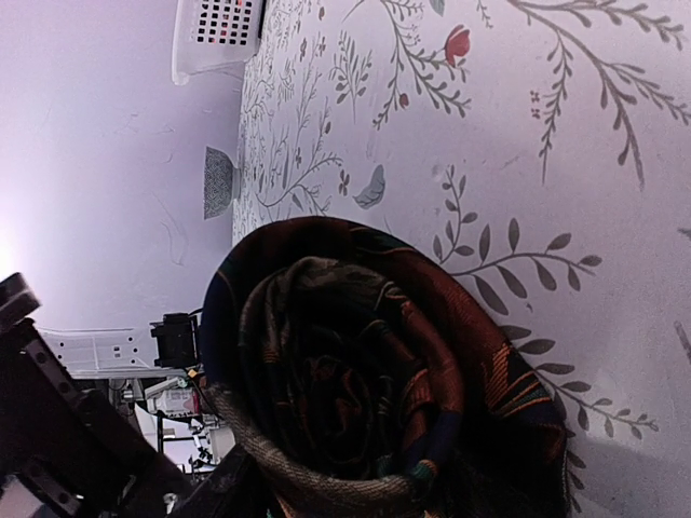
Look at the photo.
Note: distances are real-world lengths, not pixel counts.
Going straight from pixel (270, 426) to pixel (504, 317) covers 6.3 centimetres.
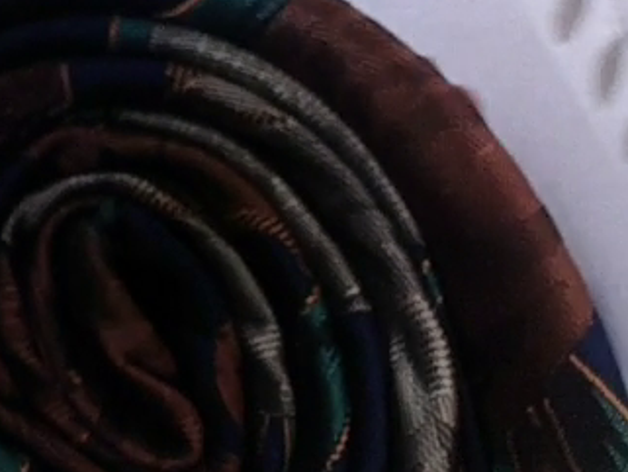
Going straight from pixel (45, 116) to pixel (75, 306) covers 1.8 centimetres.
